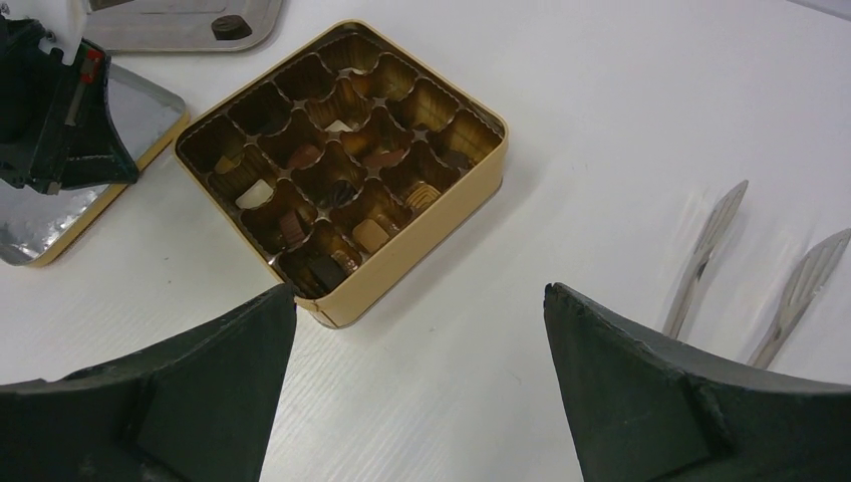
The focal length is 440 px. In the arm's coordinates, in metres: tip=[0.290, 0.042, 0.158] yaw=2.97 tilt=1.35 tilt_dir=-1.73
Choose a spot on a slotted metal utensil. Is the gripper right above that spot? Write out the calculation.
Slotted metal utensil: at (817, 265)
Going straight down, the gripper lands at: (433, 369)
Offset right in the picture ~ 0.263 m
Offset up in the picture ~ 0.065 m
Picture right, in the arm's axes = (cos(yaw), sin(yaw)) = (cos(2.97), sin(2.97)) = (-0.985, 0.171)
Picture up, in the arm's axes = (-sin(yaw), cos(yaw)) = (-0.171, -0.985)
Move = offset right * picture right + offset up * picture up = 0.263 * (-0.985, 0.171) + 0.065 * (-0.171, -0.985) = (-0.270, -0.019) m
Goal = tip + move = (0.290, 0.042) + (-0.270, -0.019) = (0.020, 0.023) m
Distance to move = sqrt((-0.270)**2 + (-0.019)**2) = 0.271 m
Lined up (within 0.02 m)? 0.271 >= 0.02, so no
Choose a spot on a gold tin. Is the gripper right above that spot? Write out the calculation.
Gold tin: at (352, 100)
Going straight down, the gripper lands at: (433, 369)
Offset right in the picture ~ -0.060 m
Offset up in the picture ~ 0.198 m
Picture right, in the arm's axes = (cos(yaw), sin(yaw)) = (cos(2.97), sin(2.97)) = (-0.985, 0.171)
Picture up, in the arm's axes = (-sin(yaw), cos(yaw)) = (-0.171, -0.985)
Move = offset right * picture right + offset up * picture up = -0.060 * (-0.985, 0.171) + 0.198 * (-0.171, -0.985) = (0.025, -0.205) m
Goal = tip + move = (0.290, 0.042) + (0.025, -0.205) = (0.315, -0.163) m
Distance to move = sqrt(0.025**2 + (-0.205)**2) = 0.207 m
Lined up (within 0.02 m)? 0.207 >= 0.02, so no
